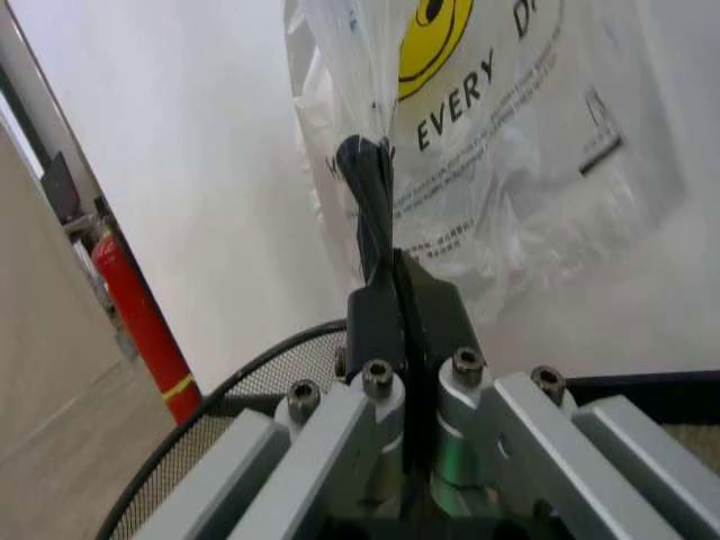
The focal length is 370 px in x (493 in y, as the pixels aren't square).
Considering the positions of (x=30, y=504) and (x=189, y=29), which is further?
(x=30, y=504)

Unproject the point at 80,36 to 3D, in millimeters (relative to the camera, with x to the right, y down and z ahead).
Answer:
(-515, -330, 677)

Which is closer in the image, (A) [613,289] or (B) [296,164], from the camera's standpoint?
(A) [613,289]

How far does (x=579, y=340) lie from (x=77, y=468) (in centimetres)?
140.5

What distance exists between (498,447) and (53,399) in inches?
88.53

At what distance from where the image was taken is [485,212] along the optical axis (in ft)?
1.318

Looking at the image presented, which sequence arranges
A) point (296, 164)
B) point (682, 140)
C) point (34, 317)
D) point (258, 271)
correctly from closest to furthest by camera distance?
point (682, 140) < point (296, 164) < point (258, 271) < point (34, 317)

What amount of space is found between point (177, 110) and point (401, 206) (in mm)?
438

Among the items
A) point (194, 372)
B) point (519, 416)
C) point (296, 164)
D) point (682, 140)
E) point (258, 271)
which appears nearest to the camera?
point (519, 416)

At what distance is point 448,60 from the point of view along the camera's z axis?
0.371 m

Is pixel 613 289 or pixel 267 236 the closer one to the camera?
pixel 613 289

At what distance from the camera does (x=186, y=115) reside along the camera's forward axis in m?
0.614

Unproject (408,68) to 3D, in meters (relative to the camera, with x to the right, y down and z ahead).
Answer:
(0.055, -0.160, 0.381)

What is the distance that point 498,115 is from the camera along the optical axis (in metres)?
0.372

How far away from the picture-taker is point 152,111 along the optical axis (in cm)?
65.4

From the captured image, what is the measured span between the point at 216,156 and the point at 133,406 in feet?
3.447

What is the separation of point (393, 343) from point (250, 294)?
634 mm

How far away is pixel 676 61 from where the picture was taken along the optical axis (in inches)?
11.97

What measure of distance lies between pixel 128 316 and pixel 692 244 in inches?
42.80

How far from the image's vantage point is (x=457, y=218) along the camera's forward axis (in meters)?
0.409

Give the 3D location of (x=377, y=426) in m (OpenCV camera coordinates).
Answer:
(0.005, 0.027, 0.085)

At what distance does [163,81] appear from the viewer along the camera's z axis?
61.3 centimetres

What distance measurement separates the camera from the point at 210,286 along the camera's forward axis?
75.5 centimetres
